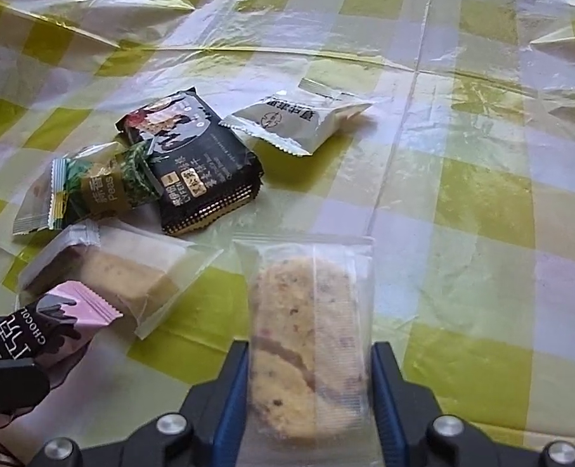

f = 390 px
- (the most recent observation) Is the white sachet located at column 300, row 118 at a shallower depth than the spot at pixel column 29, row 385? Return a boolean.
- false
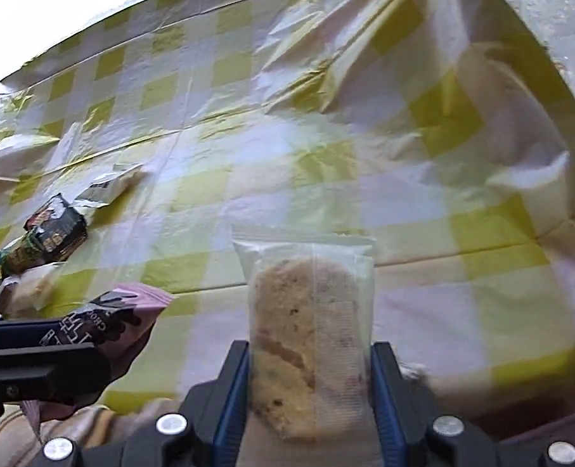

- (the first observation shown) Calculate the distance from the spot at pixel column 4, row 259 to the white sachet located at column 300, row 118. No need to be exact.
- approx 206 millimeters
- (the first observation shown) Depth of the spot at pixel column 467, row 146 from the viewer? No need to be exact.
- It's roughly 219 millimeters from the lens.
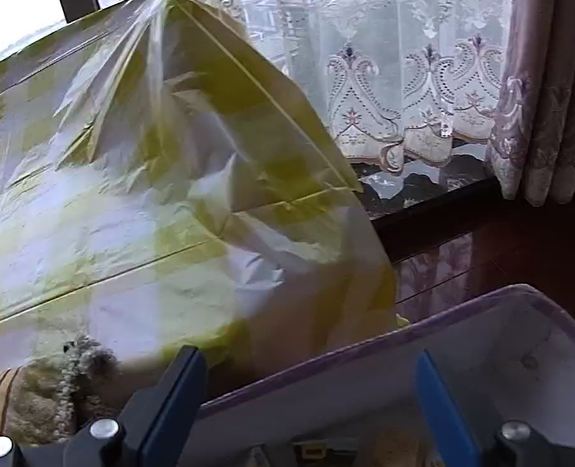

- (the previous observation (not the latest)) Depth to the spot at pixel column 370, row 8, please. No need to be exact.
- About 328 millimeters.
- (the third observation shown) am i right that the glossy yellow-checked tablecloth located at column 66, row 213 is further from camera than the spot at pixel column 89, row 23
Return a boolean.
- false
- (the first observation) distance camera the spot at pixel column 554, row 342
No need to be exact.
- 136 millimeters.
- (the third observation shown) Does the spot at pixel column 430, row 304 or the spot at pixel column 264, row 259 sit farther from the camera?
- The spot at pixel column 430, row 304 is deeper.
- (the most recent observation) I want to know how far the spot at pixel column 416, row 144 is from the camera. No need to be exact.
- It's about 1040 millimeters away.
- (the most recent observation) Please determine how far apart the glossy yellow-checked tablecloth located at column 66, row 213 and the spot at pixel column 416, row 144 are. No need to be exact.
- Close to 931 millimeters.
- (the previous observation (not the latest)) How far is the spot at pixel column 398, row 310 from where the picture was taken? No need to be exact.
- Around 208 millimeters.
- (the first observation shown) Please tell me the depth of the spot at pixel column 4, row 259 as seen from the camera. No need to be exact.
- Maybe 201 millimeters.
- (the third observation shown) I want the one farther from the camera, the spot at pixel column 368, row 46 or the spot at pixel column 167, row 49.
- The spot at pixel column 368, row 46 sits farther back.
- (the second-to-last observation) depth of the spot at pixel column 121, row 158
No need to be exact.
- Looks like 451 millimeters.
